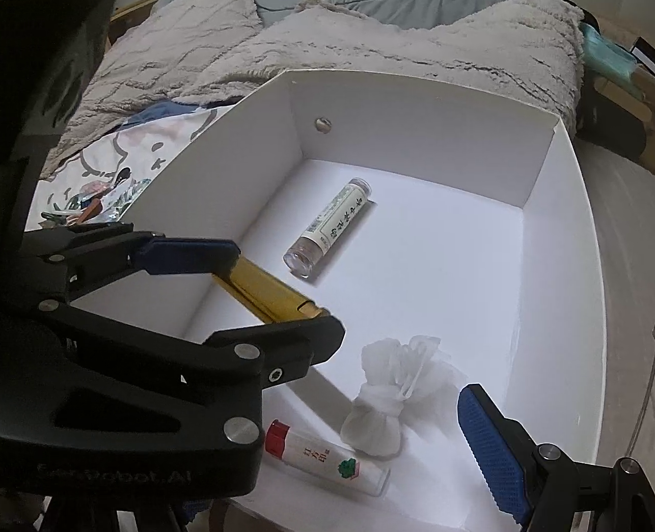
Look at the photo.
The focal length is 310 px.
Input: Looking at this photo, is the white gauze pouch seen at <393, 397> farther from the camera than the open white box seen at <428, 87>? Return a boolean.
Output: False
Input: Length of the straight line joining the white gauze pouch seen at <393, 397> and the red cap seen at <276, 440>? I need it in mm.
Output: The segment joining the white gauze pouch seen at <393, 397> and the red cap seen at <276, 440> has a length of 80 millimeters.
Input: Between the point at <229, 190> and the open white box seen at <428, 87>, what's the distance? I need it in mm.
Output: The 3D distance between the point at <229, 190> and the open white box seen at <428, 87> comes to 193 millimeters.
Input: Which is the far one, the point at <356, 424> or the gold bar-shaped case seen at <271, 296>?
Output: Ranking the point at <356, 424> and the gold bar-shaped case seen at <271, 296> by depth, the farther comes out as the point at <356, 424>.
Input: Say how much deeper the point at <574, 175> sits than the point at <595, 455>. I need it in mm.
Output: Taking the point at <595, 455> as the reference, the point at <574, 175> is farther away by 89 millimeters.
